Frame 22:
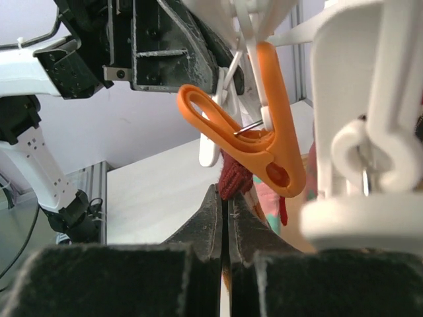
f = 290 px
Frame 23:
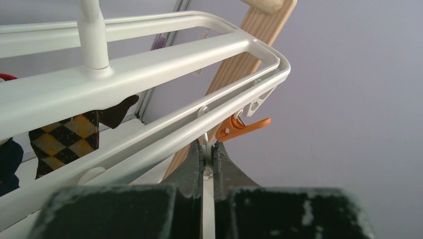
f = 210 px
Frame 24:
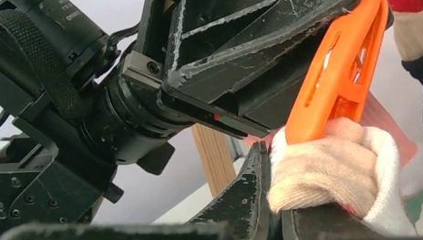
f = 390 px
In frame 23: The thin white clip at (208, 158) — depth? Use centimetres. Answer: Approx. 11.1 centimetres.
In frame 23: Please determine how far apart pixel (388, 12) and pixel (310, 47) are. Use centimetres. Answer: Approx. 17.0 centimetres.
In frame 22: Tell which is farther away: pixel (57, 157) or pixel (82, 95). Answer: Pixel (57, 157).
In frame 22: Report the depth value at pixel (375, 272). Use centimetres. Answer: Approx. 3.1 centimetres.
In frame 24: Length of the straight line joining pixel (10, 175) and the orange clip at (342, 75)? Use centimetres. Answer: Approx. 21.3 centimetres.
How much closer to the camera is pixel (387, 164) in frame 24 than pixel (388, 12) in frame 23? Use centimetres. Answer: 38.0 centimetres.
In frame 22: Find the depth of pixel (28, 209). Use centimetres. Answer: Approx. 89.4 centimetres.
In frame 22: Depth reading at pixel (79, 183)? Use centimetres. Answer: Approx. 92.4 centimetres.
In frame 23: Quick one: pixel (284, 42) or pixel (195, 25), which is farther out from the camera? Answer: Pixel (284, 42).
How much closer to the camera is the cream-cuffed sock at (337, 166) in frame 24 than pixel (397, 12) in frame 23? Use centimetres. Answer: 37.5 centimetres.
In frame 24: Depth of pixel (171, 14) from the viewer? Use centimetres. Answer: Approx. 19.5 centimetres.
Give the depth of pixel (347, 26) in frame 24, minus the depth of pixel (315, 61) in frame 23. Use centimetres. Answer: -44.3 centimetres.
